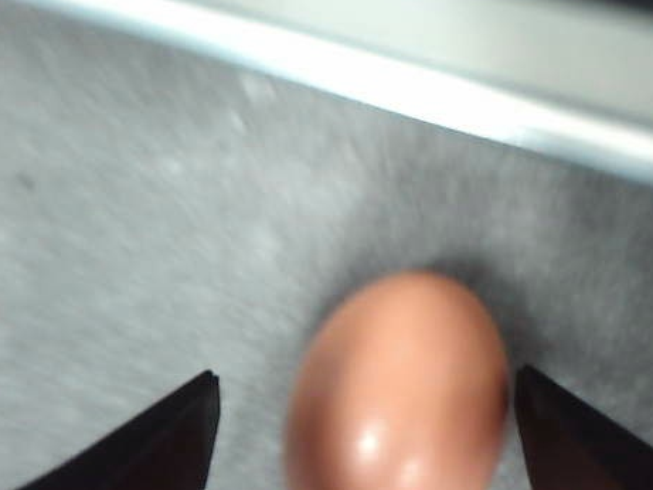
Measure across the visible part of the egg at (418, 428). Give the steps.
Real size ≈ 4.1 cm
Endpoints: (292, 397), (500, 449)
Apparent size = √((500 − 292)² + (449 − 397)²) = 214 px
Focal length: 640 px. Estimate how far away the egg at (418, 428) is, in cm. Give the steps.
Distance = focal length × real size ÷ apparent size = 640 × 4.1 ÷ 214 = 12.3 cm
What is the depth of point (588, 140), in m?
0.130
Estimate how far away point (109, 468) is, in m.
0.085
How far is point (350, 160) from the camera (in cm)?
16.5
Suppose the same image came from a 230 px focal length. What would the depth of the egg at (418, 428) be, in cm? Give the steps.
Distance = focal length × real size ÷ apparent size = 230 × 4.1 ÷ 214 = 4.4 cm
